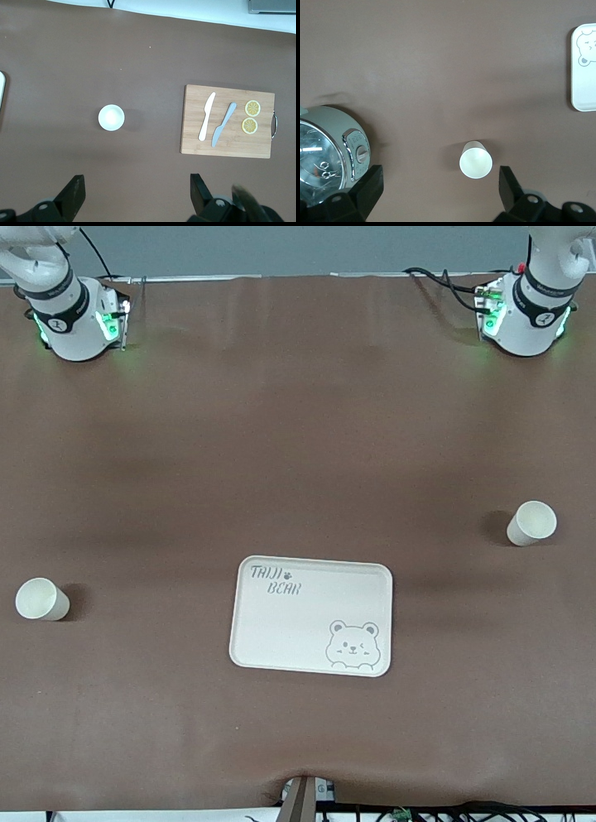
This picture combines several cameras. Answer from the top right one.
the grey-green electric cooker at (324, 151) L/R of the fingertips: left
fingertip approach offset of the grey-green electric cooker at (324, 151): 30.7 cm
